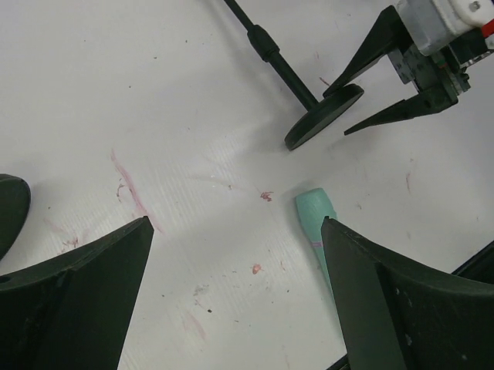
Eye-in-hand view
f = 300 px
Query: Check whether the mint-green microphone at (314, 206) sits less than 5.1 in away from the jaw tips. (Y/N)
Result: N.
